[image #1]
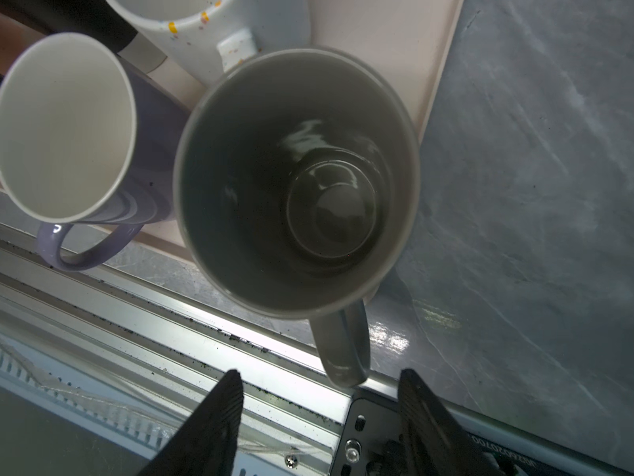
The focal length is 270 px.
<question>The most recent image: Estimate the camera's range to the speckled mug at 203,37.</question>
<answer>about 11.4 centimeters</answer>
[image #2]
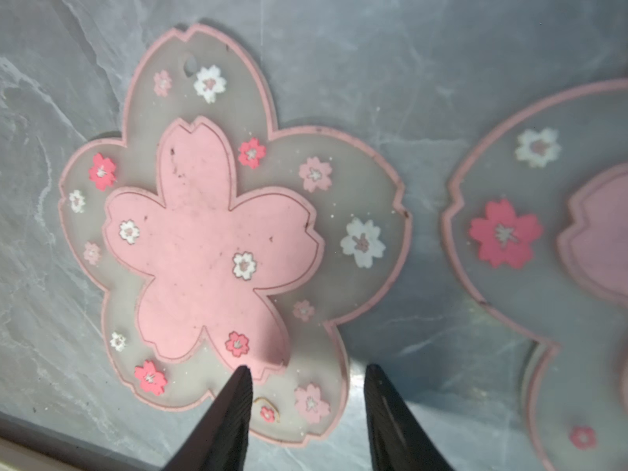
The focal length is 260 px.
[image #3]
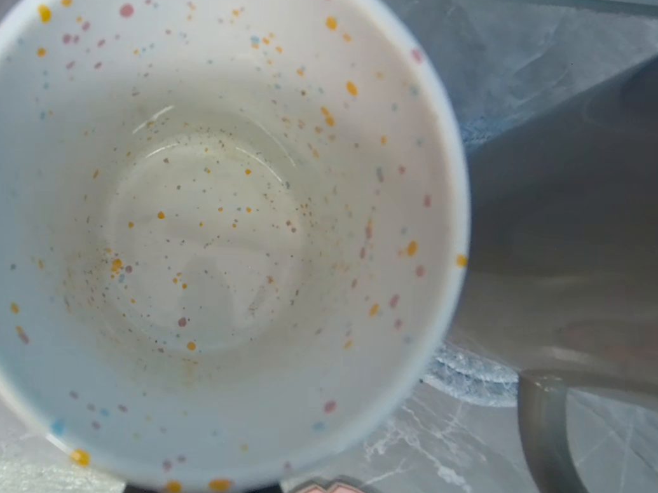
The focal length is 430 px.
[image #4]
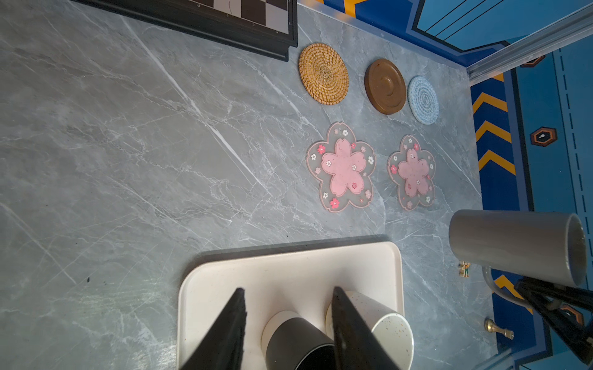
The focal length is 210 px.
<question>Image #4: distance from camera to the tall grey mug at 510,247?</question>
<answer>about 26.4 centimeters</answer>
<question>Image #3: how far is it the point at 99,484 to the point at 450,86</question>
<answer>about 21.3 centimeters</answer>
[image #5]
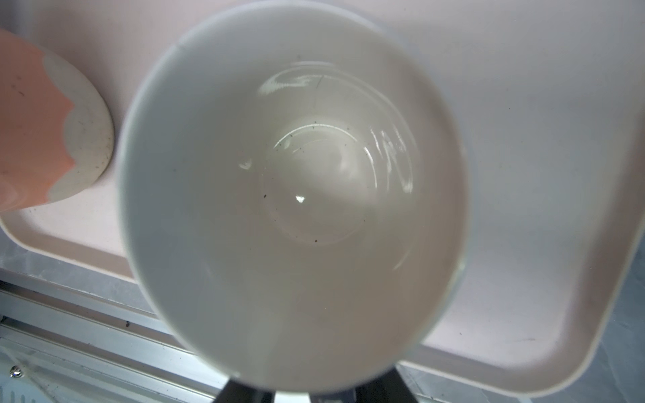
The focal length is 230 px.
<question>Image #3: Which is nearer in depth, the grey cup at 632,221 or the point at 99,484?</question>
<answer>the grey cup at 632,221</answer>
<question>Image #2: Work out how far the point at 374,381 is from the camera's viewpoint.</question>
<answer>about 8.4 centimeters</answer>
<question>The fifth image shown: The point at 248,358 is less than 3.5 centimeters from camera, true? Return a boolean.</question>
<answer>false</answer>
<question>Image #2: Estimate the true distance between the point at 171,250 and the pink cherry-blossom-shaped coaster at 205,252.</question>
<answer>about 1.7 centimeters</answer>
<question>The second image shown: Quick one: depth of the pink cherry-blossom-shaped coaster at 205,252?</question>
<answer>about 10.6 centimeters</answer>
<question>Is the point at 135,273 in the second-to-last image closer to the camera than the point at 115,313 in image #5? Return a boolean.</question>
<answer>false</answer>
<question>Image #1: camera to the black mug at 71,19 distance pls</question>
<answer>about 15.7 centimeters</answer>
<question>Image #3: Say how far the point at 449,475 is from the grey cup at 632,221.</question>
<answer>about 13.2 centimeters</answer>
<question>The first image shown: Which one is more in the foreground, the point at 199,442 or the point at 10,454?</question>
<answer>the point at 199,442</answer>
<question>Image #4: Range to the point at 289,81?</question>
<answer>about 35.2 centimeters</answer>
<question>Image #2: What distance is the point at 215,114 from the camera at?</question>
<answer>about 9.5 centimeters</answer>
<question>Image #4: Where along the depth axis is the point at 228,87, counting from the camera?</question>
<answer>about 30.9 centimeters</answer>
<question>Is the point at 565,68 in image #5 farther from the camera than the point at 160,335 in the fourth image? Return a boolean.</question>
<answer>false</answer>
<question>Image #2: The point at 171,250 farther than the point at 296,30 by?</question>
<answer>about 2.7 centimeters</answer>
